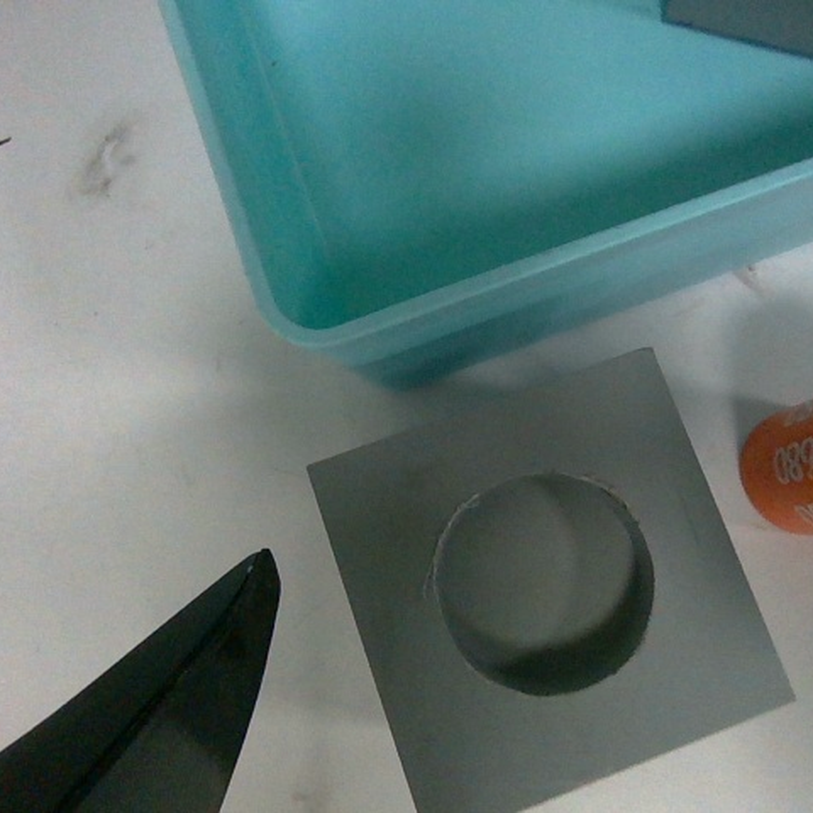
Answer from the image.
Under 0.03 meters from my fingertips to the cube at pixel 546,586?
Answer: Nope.
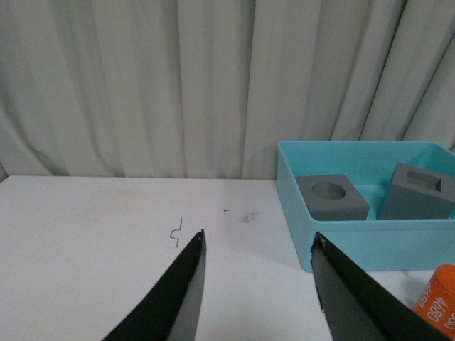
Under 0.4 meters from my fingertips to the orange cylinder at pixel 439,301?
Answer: Yep.
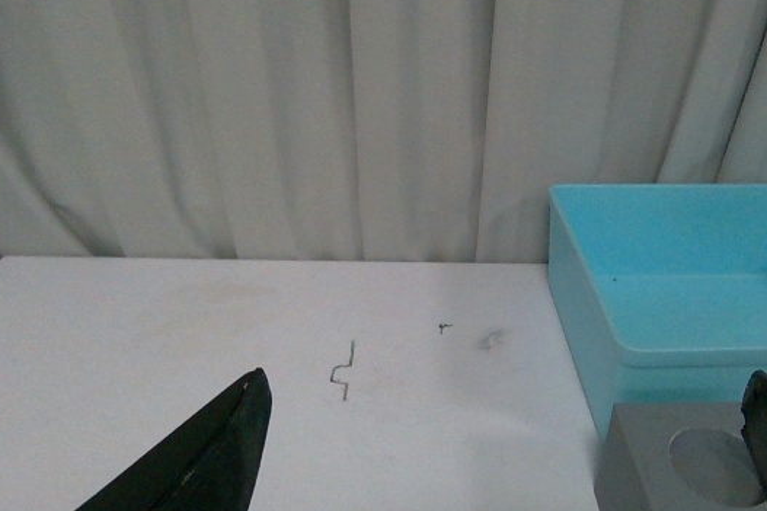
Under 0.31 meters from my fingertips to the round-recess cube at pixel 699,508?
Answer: Yep.
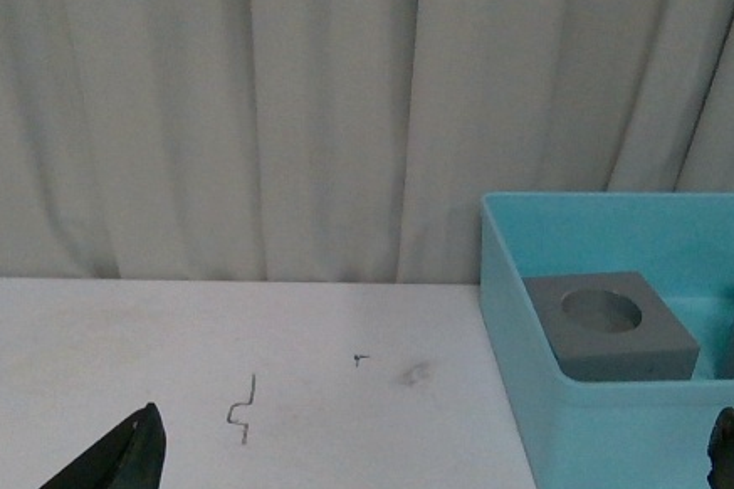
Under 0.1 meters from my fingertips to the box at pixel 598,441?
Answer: Nope.
